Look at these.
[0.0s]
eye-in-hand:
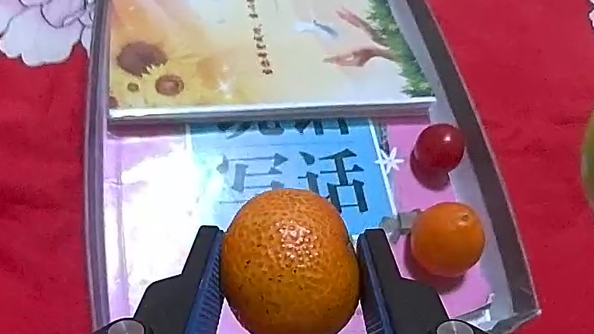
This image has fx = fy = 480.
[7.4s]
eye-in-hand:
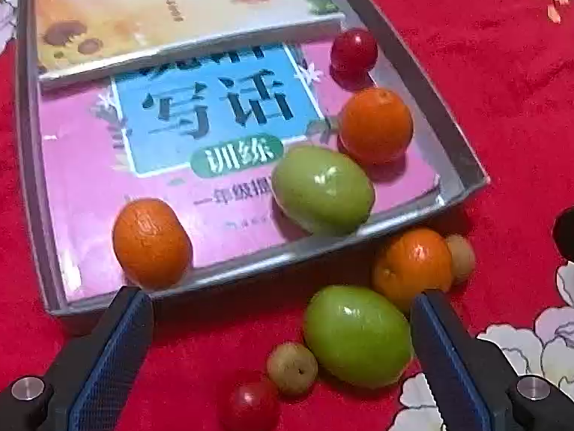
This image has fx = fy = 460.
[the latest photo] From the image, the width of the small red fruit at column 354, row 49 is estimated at 1.2 inches.
